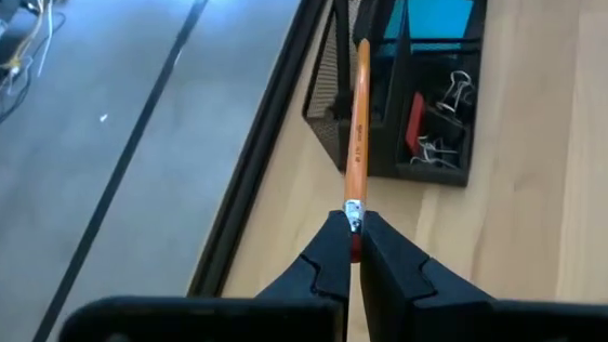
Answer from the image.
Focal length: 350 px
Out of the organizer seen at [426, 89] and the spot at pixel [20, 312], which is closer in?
The organizer seen at [426, 89].
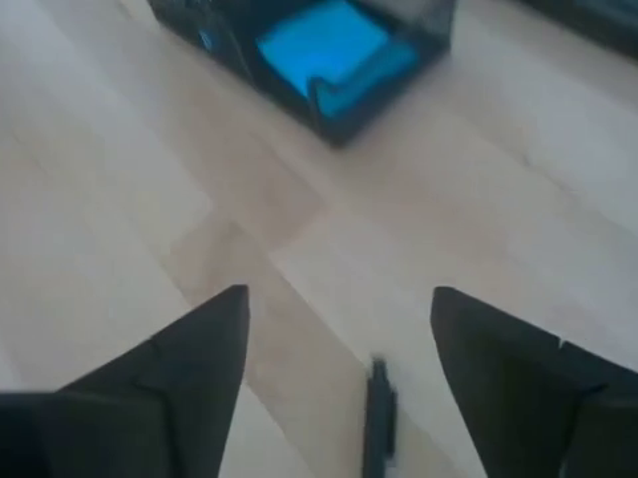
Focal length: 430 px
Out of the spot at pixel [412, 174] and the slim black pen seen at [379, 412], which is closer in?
The slim black pen seen at [379, 412].
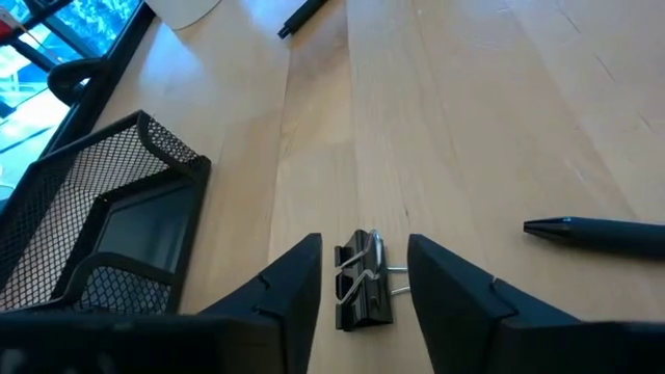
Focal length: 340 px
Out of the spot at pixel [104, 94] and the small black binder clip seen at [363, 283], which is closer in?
The small black binder clip seen at [363, 283].
